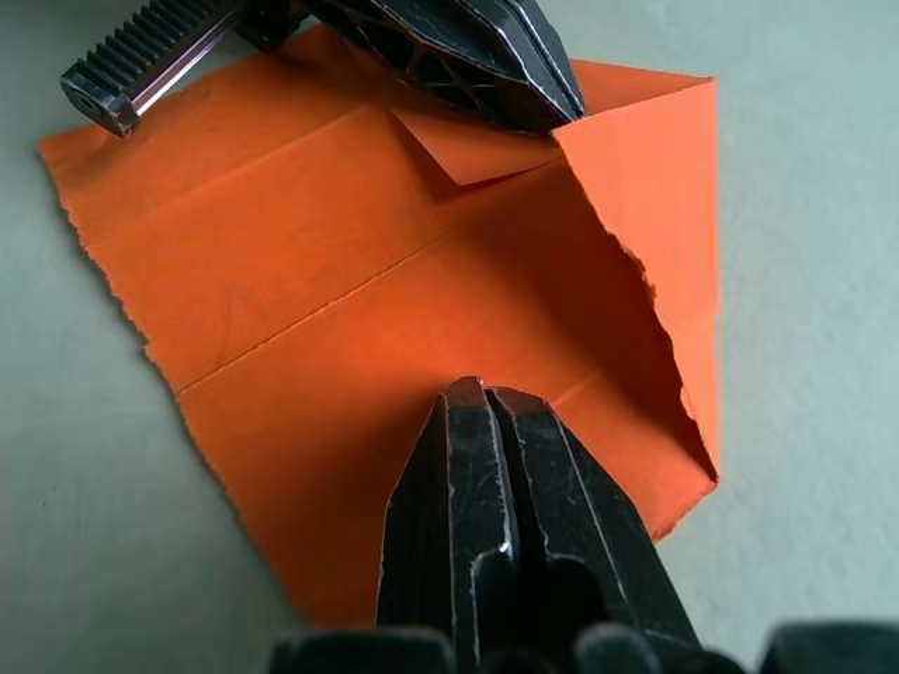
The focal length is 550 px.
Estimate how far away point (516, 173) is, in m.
0.130
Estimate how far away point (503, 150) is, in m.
0.132
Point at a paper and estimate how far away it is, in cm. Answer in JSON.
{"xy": [323, 246], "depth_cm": 12.1}
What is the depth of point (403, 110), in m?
0.137
